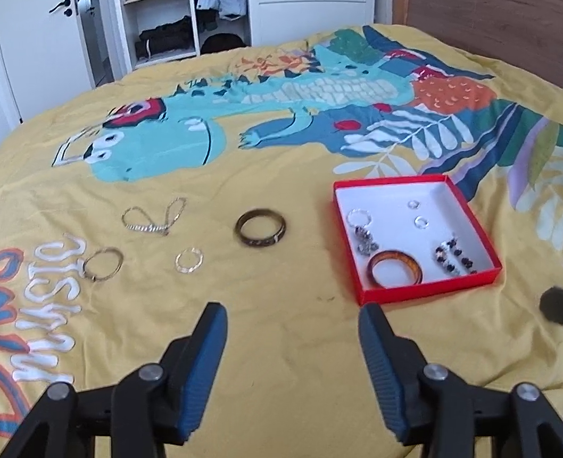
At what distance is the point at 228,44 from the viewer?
73.40 inches

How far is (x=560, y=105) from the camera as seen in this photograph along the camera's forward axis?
503 millimetres

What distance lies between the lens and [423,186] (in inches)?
20.21

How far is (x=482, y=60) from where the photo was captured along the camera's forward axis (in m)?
0.822

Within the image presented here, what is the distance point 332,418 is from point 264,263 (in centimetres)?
22.4

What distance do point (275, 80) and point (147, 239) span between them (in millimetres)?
687

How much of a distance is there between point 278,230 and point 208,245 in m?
0.104

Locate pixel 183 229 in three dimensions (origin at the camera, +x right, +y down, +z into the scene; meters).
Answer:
(-0.153, 0.001, 0.494)

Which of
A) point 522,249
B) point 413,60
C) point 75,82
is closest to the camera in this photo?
point 522,249

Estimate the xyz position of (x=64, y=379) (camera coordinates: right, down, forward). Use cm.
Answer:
(-26.3, 18.1, 29.9)

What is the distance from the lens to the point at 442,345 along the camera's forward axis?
0.325m

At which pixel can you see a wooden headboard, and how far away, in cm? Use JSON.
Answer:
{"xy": [538, 20], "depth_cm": 66.0}

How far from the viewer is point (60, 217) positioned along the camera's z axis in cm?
52.0

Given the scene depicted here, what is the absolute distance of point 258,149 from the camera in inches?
25.18

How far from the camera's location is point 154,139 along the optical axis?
71.8 centimetres

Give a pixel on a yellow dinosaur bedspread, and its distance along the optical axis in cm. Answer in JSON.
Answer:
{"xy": [277, 398], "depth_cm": 30.1}

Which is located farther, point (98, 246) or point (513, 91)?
point (513, 91)

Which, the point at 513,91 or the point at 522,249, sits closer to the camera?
the point at 522,249

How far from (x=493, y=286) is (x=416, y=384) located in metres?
0.390
